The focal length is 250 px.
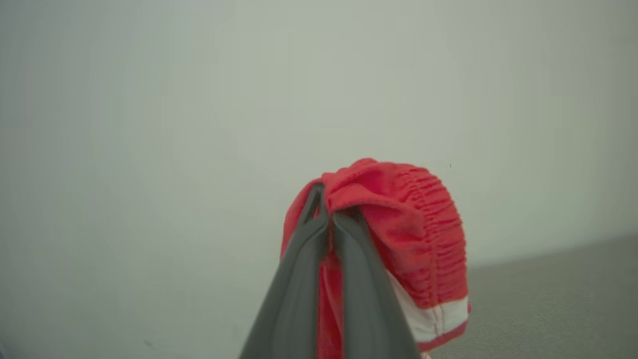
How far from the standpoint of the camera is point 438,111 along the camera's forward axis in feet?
1.553

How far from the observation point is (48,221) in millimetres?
562

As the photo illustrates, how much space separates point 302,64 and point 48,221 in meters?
0.719

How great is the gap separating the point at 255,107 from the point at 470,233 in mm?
541

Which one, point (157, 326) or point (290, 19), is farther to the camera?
point (157, 326)

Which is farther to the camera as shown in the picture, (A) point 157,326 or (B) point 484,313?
(A) point 157,326

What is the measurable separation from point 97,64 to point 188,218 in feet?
1.205

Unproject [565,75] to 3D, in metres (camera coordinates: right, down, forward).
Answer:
(0.465, -0.192, 0.438)

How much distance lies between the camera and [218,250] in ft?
1.706

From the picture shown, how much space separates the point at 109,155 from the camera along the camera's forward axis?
54.0 centimetres

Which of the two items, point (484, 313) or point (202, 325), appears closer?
point (484, 313)

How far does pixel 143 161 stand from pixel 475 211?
2.461 ft

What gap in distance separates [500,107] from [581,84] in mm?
159

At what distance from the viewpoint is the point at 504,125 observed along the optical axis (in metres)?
0.474

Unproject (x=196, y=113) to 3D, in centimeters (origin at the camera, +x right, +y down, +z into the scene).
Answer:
(-25.4, -13.2, 50.3)

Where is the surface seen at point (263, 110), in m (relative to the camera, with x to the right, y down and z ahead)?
(-0.113, -0.134, 0.495)

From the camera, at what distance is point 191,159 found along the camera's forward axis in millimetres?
536

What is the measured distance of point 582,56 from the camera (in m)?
0.426

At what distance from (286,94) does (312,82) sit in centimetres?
5.6

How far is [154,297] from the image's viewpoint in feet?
1.704

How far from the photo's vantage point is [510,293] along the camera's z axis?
16.47 inches
